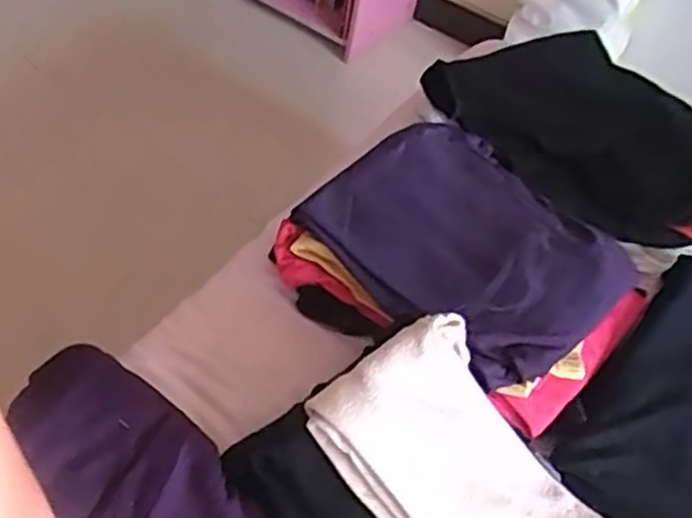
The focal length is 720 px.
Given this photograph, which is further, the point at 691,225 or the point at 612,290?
the point at 691,225

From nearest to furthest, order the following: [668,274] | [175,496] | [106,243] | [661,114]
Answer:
1. [175,496]
2. [668,274]
3. [661,114]
4. [106,243]

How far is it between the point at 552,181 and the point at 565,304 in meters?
0.175

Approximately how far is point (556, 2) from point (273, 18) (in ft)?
2.257

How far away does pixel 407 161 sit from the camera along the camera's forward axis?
2.293 ft

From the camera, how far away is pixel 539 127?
2.501 feet

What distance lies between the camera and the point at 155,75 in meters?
1.897

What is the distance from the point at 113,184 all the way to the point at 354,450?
169.7cm

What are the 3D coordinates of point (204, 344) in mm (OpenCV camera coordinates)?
(-120, 72, 597)

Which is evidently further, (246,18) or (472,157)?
(246,18)

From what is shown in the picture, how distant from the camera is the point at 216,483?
19.33 inches

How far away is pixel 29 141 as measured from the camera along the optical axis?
198.4 centimetres

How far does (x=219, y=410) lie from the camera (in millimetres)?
554

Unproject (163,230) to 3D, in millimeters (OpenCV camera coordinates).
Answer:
(-514, -81, 1970)

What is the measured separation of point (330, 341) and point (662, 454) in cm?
25.9

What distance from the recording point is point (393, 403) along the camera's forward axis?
1.561 feet

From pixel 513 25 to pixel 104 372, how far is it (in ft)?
4.261

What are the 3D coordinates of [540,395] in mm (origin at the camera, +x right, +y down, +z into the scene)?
(147, 105, 581)

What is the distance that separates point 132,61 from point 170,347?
155.6 centimetres

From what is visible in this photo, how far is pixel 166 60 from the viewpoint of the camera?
1.885 metres

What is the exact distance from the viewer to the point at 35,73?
78.31 inches

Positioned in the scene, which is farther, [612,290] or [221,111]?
[221,111]

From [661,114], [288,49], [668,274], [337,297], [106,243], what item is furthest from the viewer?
[106,243]
